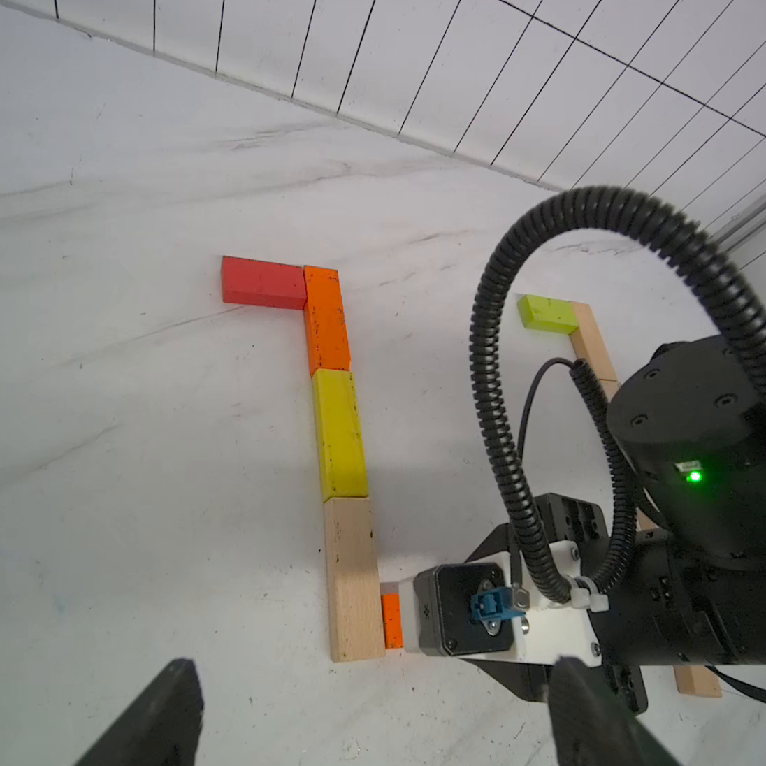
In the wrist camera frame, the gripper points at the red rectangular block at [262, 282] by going up.
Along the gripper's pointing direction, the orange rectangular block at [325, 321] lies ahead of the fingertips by 11.1 inches.
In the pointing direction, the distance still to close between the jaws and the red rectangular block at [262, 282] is 11.3 inches.
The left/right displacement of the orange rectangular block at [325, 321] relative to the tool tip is 1.1 inches to the left.
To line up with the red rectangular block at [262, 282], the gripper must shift left.
